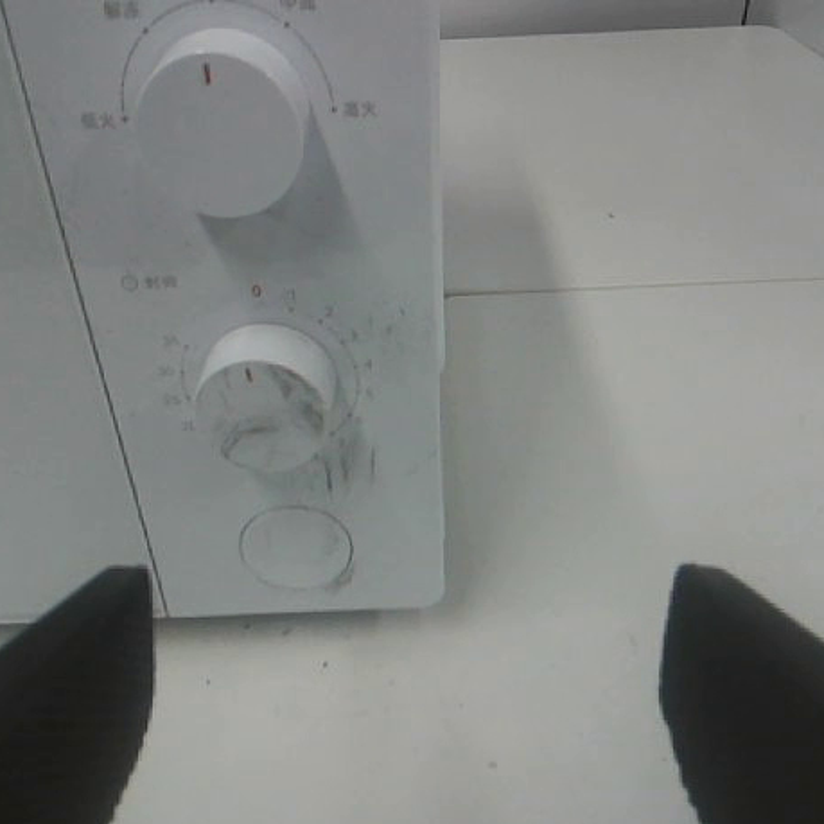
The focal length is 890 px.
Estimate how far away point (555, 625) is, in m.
0.317
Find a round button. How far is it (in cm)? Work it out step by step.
Location: (297, 548)
Opposite edges: (241, 548), (352, 548)
Apparent span = 352 - 241 = 111 px
Physical span ≈ 3.5 cm
Depth = focal length × physical span / apparent span = 890 × 3.5 / 111 = 28.1 cm
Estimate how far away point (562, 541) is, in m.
0.352
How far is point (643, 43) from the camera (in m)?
0.981
